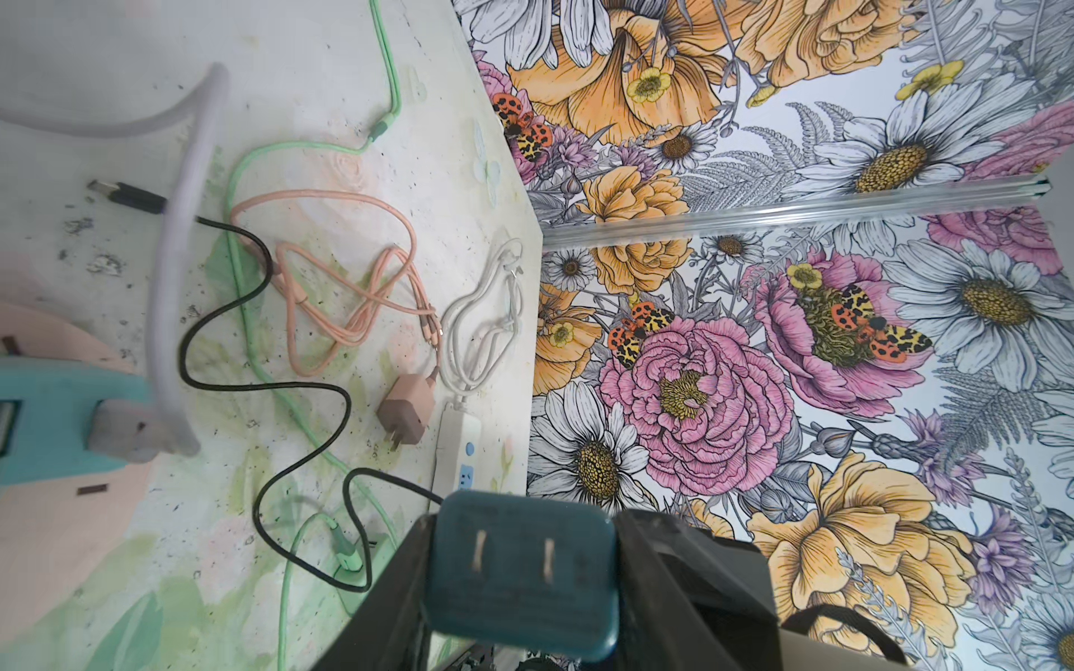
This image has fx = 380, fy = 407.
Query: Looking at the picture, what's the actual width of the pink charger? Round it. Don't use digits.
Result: four centimetres
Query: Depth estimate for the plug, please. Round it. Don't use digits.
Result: eight centimetres
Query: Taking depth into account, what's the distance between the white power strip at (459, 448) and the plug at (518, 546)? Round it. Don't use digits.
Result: thirty-four centimetres
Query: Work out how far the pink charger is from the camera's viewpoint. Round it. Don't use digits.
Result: thirty-two centimetres
